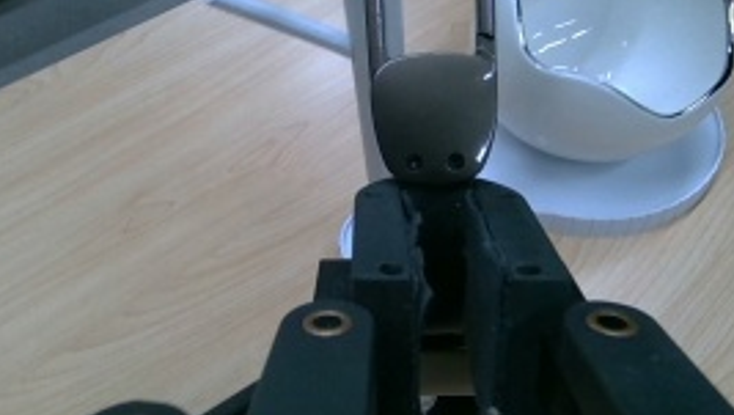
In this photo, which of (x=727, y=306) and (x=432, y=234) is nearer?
(x=432, y=234)

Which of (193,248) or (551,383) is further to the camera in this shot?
(193,248)

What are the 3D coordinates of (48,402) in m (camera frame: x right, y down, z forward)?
(-0.149, 0.091, 0.282)

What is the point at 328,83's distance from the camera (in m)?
0.409

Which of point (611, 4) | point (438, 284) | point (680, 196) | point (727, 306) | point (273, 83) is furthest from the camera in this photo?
point (273, 83)

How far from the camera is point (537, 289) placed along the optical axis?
0.257ft

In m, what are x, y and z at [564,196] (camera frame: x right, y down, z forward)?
(0.106, -0.006, 0.317)

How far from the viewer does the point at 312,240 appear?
1.073ft

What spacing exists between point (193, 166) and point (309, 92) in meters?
0.093

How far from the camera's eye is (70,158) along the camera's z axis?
381 mm

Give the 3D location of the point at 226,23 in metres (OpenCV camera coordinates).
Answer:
(-0.109, -0.144, 0.463)

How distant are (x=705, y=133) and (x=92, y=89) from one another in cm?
40.2

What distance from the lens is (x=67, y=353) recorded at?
29.6 cm

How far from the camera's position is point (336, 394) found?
6.1cm

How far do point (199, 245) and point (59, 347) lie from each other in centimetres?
8.4

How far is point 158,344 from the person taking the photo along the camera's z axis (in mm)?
296

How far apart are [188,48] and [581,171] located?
11.64 inches

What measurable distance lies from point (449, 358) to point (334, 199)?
9.56 inches

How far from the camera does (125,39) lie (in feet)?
1.501

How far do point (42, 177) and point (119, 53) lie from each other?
125 mm

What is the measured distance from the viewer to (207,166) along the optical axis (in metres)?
0.368

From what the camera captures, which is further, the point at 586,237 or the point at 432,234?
the point at 586,237

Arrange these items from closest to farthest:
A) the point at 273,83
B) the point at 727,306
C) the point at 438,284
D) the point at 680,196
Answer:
the point at 438,284 < the point at 727,306 < the point at 680,196 < the point at 273,83
